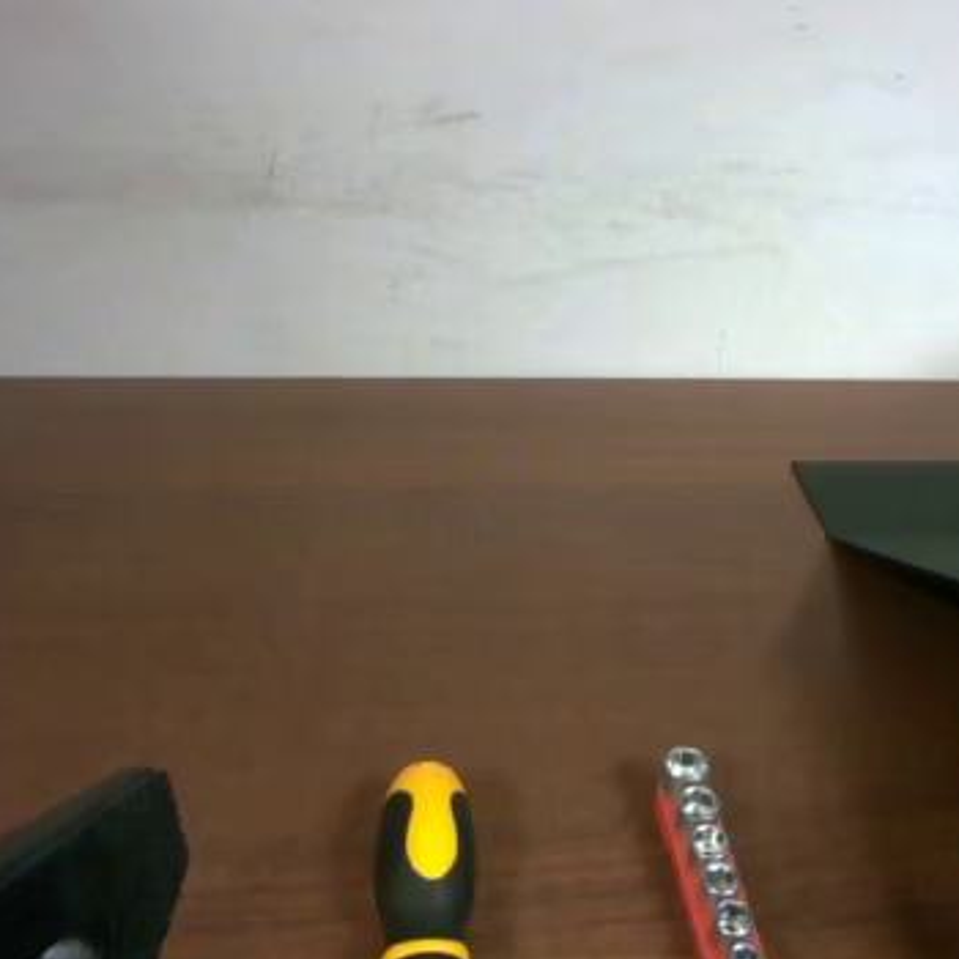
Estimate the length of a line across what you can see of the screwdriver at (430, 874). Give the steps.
Real size ≈ 2.8 cm
Edge pixels: (376, 874), (475, 874)
Size in pixels = 475 - 376 = 99 px
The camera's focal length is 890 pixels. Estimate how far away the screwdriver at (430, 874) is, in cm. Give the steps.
Distance from the camera = focal length * real size / size in pixels = 890 * 2.8 / 99 = 25.2 cm
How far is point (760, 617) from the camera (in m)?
0.401
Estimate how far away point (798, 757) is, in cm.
33.0
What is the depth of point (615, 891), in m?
0.277
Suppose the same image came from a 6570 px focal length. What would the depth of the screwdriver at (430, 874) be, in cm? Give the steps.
Distance from the camera = focal length * real size / size in pixels = 6570 * 2.8 / 99 = 185.8 cm
